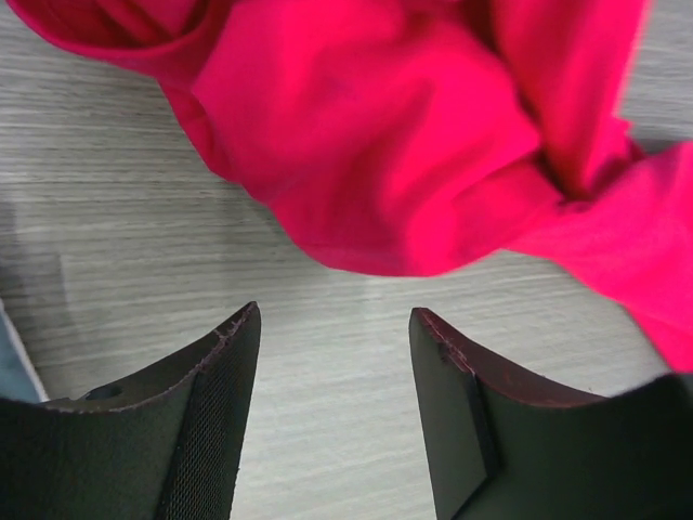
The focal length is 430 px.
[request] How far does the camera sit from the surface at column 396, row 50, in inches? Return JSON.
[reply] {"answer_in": 4.9}
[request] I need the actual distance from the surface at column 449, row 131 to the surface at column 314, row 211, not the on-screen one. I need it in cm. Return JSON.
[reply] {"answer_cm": 5.1}
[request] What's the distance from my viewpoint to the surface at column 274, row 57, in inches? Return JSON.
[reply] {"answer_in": 4.5}
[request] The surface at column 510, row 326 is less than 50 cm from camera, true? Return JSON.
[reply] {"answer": true}
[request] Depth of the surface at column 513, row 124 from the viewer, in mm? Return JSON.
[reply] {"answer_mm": 141}
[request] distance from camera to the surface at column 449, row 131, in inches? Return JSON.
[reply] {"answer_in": 5.2}
